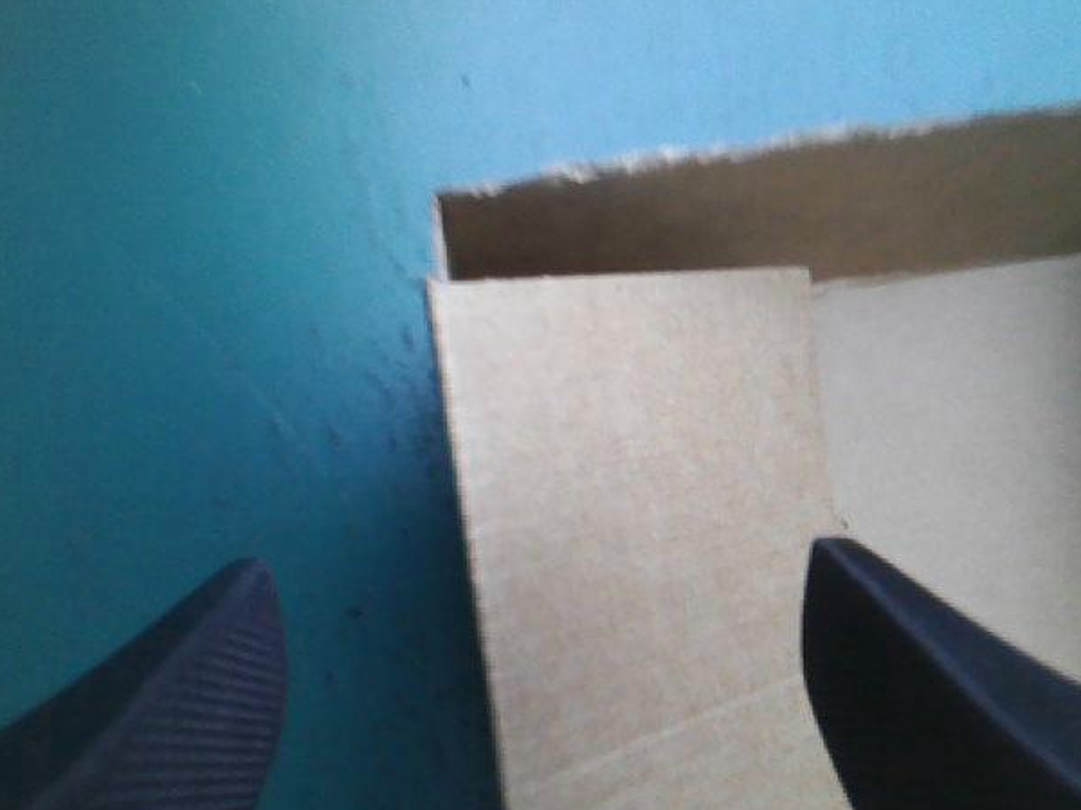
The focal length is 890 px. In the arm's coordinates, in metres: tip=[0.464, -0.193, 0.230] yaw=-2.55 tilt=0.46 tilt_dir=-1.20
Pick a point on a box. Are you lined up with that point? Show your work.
Box: pixel (714, 360)
Where the gripper would land: (518, 575)
Error right in the image ≈ 0.046 m
Error up in the image ≈ 0.041 m
Image right, in the arm's axes = (cos(yaw), sin(yaw)) = (cos(-2.55), sin(-2.55)) = (-0.830, -0.558)
Image up, in the arm's axes = (-sin(yaw), cos(yaw)) = (0.558, -0.830)
Move = error right × image right + error up × image up = 0.046 × (-0.830, -0.558) + 0.041 × (0.558, -0.830) = (-0.015, -0.060) m
Target = tip + move = (0.464, -0.193) + (-0.015, -0.060) = (0.449, -0.253) m
Length of the move = √((-0.015)² + (-0.060)²) = 0.062 m
Lined up (within 0.02 m)? 0.062 ≥ 0.02, so no
